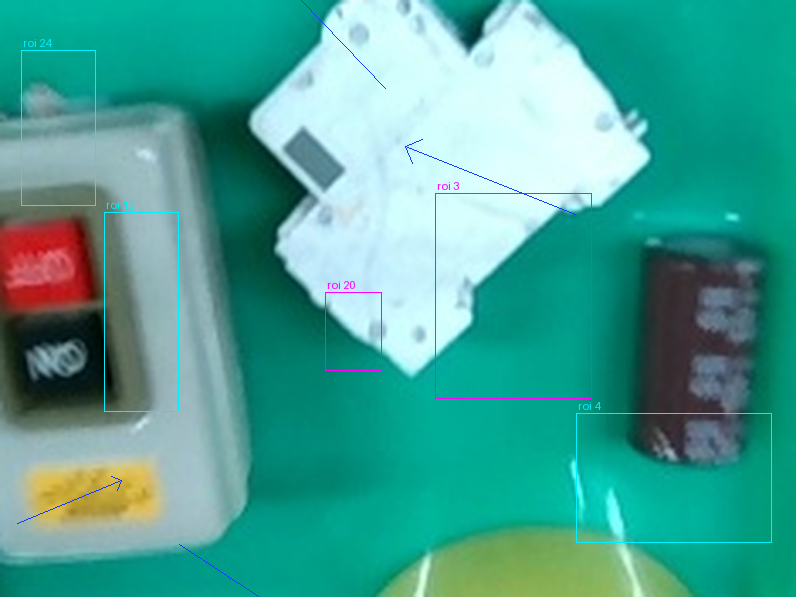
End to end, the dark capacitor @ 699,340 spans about 2.1 inches.
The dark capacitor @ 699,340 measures 1.1 inches across.
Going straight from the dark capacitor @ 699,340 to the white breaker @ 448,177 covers 2.8 inches.
